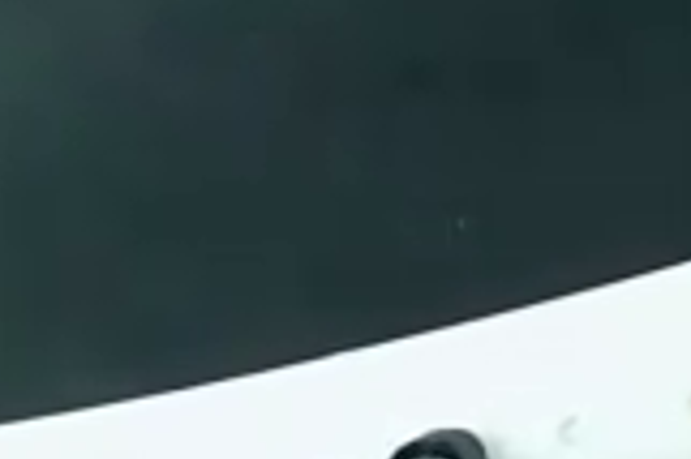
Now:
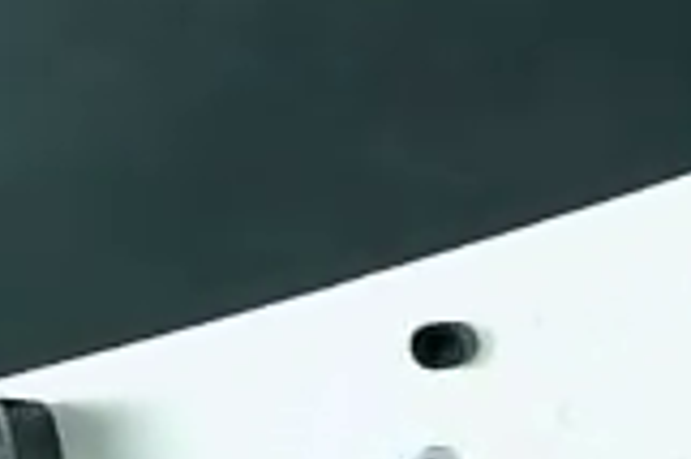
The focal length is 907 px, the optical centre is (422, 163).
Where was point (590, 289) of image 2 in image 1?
[650, 395]
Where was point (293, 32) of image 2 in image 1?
[234, 7]
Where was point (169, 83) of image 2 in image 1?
[73, 75]
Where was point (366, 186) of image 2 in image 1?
[331, 227]
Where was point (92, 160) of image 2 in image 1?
out of view
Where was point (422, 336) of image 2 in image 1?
[408, 457]
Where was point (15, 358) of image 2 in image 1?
out of view
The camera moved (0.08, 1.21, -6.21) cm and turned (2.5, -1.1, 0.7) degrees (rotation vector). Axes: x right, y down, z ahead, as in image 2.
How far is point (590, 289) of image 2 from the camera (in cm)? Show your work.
Match in image 1: (650, 395)
Lens distortion: too large to triangulate
Depth ≈ 18.4 cm
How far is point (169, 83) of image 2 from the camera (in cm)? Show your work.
Match in image 1: (73, 75)
Lens distortion: too large to triangulate
Depth ≈ 23.7 cm
